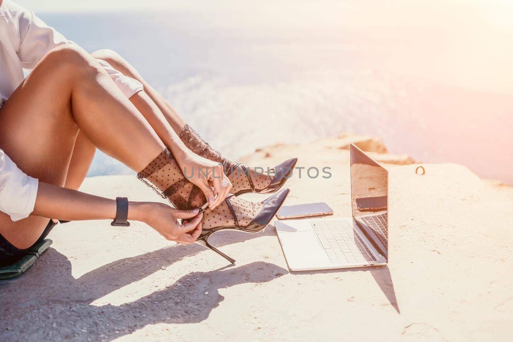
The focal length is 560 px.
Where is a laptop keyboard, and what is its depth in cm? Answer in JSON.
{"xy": [341, 241], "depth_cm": 123.4}
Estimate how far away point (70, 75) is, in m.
1.048
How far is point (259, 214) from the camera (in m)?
1.220
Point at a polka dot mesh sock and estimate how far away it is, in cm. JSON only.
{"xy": [192, 194], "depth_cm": 114.5}
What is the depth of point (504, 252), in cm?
122.0
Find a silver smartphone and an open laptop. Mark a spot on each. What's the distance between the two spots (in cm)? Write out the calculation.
Silver smartphone: pixel (304, 211), depth ≈ 142.3 cm
Open laptop: pixel (346, 231), depth ≈ 127.8 cm
Gap in the image plane ≈ 9.2 cm
Depth gap = 142.3 − 127.8 = 14.5 cm
Distance = √(gap in the image plane² + depth gap²) = √(9.2² + 14.5²) = 17.2 cm
